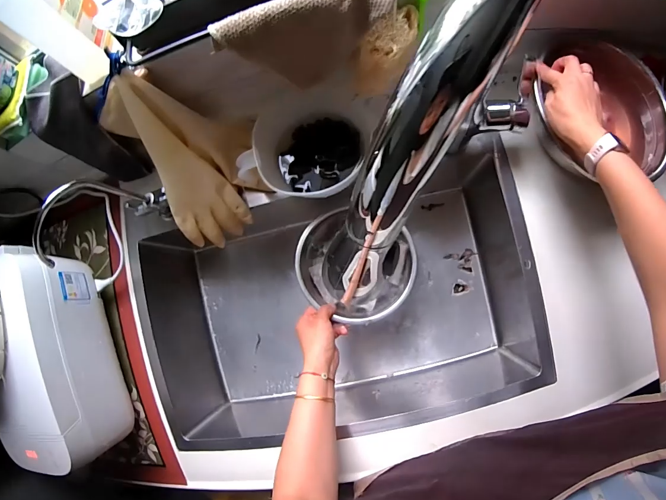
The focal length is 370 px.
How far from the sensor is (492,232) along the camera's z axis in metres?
0.706

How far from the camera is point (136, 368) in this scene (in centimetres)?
55.9

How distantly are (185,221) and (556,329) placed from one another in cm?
57.5

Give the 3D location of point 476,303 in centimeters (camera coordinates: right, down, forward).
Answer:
(28.8, 11.1, 69.7)

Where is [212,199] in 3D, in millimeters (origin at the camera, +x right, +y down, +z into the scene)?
(-177, -71, 510)

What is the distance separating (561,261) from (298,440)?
1.502 ft

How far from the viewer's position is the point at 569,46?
1.349ft

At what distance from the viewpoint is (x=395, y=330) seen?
709 millimetres

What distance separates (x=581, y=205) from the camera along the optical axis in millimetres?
481

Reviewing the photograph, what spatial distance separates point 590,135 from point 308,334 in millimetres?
458

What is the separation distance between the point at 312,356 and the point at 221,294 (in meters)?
0.345

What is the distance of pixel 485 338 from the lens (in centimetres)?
68.1

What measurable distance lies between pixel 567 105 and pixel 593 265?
280mm

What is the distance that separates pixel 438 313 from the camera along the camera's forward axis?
0.706 m

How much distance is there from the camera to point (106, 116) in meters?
0.394

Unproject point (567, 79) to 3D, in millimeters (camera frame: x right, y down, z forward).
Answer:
(272, -203, 333)

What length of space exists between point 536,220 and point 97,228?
0.759 metres

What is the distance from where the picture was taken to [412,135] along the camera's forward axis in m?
0.125
